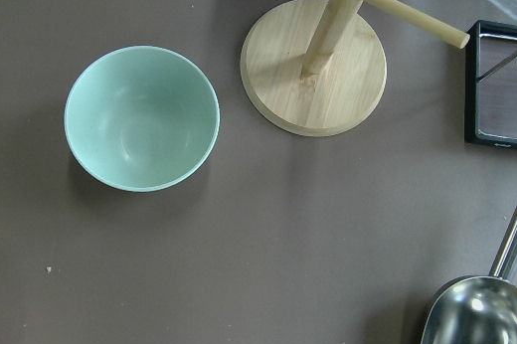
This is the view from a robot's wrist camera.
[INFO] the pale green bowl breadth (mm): 133
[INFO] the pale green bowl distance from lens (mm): 450
